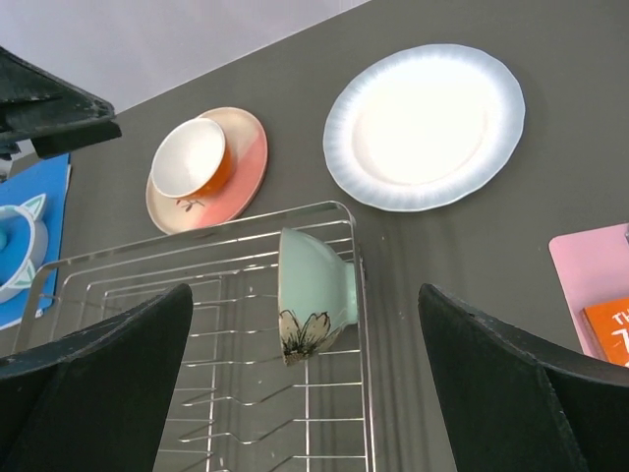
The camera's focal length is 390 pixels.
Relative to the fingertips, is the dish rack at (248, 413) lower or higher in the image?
lower

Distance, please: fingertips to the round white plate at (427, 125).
approx. 33.9 centimetres

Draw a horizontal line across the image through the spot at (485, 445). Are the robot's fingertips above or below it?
above

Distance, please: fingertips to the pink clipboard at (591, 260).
approx. 30.8 centimetres

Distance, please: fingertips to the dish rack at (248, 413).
approx. 31.5 centimetres

